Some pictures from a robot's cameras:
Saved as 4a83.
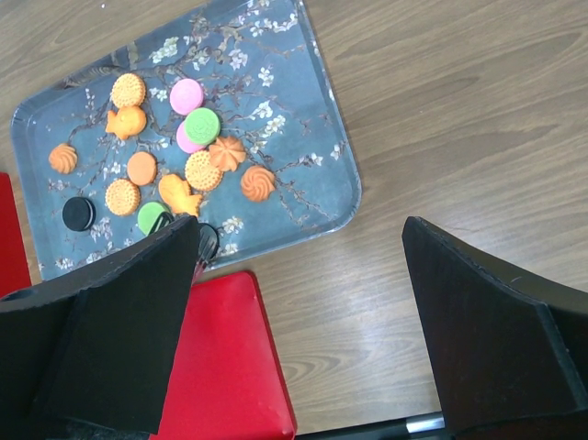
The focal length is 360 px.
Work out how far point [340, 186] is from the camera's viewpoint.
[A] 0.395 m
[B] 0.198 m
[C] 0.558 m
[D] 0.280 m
[A] 0.395 m
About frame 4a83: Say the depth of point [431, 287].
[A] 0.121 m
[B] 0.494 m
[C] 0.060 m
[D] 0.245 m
[A] 0.121 m
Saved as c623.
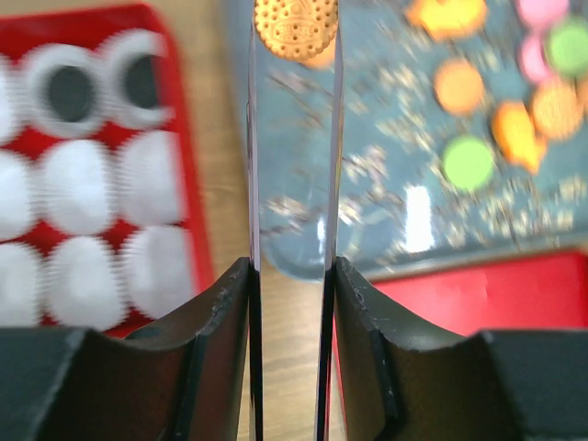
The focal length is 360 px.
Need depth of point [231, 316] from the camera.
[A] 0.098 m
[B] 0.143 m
[A] 0.098 m
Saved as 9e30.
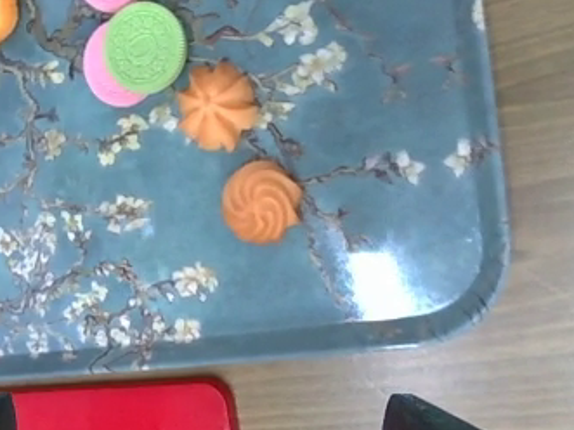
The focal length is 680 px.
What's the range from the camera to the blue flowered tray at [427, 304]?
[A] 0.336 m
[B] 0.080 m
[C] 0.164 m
[A] 0.336 m
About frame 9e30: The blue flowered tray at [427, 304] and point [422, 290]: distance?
0.007 m
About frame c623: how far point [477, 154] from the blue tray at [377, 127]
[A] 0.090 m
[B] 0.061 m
[A] 0.090 m
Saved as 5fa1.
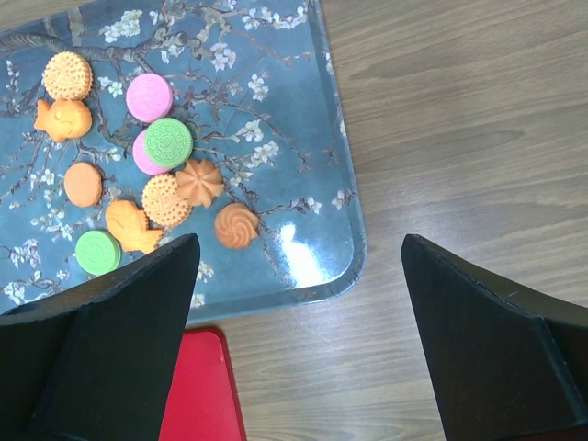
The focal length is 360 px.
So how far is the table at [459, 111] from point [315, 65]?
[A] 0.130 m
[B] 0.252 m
[A] 0.130 m
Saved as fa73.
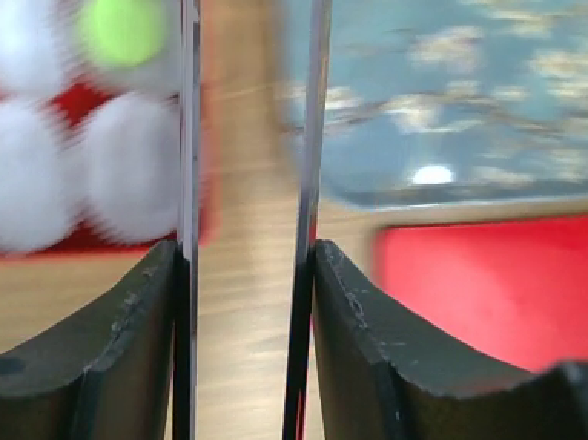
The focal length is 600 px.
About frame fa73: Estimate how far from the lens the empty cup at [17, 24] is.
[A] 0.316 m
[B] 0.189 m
[A] 0.316 m
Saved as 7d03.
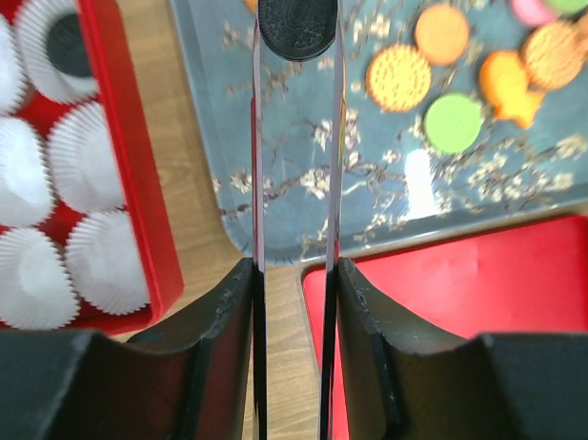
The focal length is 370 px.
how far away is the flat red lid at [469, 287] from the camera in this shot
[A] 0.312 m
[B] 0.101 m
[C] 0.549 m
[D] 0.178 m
[A] 0.312 m
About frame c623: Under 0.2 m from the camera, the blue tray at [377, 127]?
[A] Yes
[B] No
[B] No
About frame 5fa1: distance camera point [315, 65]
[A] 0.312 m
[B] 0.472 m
[A] 0.312 m
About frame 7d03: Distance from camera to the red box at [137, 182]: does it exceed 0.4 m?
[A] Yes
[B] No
[B] No
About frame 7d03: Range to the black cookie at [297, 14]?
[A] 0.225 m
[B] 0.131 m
[B] 0.131 m
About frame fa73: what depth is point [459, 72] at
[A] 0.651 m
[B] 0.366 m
[B] 0.366 m
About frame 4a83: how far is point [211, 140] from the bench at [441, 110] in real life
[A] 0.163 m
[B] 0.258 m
[B] 0.258 m
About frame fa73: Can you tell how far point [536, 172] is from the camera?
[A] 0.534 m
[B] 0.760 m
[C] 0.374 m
[C] 0.374 m
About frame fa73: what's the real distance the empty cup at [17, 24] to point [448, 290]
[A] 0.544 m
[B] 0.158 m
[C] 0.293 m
[C] 0.293 m
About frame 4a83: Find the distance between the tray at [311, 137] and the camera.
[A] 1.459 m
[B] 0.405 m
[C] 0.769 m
[B] 0.405 m
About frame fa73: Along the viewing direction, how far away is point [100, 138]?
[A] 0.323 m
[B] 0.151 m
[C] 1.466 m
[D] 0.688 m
[A] 0.323 m
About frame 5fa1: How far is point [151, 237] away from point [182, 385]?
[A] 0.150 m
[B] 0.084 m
[A] 0.150 m
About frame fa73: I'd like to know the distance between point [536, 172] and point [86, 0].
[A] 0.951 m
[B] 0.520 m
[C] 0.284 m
[C] 0.284 m
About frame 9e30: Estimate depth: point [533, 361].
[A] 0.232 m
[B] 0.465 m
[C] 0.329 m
[C] 0.329 m
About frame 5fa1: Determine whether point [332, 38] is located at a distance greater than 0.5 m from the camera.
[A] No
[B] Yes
[A] No
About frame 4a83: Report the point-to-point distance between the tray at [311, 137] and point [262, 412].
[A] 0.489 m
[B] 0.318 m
[B] 0.318 m
